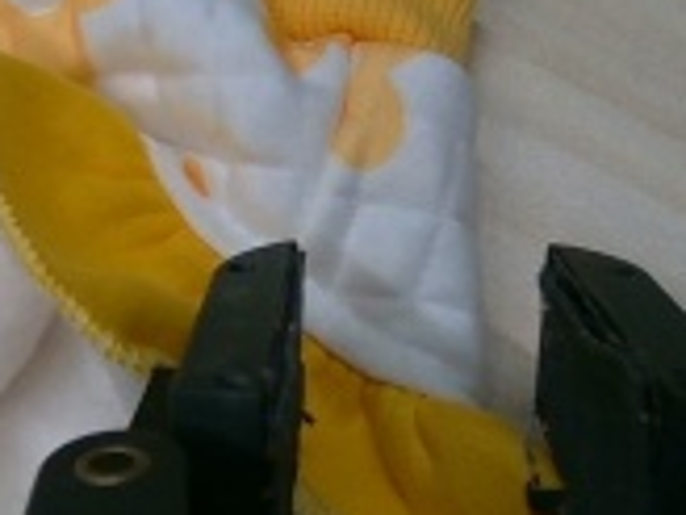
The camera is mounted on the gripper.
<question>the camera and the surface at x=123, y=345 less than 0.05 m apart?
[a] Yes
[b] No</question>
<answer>b</answer>
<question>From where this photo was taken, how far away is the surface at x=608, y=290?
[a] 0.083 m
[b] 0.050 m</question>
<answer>a</answer>
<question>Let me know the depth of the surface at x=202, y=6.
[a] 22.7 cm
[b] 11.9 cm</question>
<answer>b</answer>
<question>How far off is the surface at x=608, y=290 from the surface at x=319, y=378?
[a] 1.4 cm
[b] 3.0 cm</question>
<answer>b</answer>
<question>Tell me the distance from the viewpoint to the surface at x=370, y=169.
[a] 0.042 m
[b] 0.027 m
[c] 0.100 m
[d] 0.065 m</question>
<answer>c</answer>
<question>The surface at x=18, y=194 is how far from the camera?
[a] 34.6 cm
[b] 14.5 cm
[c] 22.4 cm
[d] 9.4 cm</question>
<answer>d</answer>
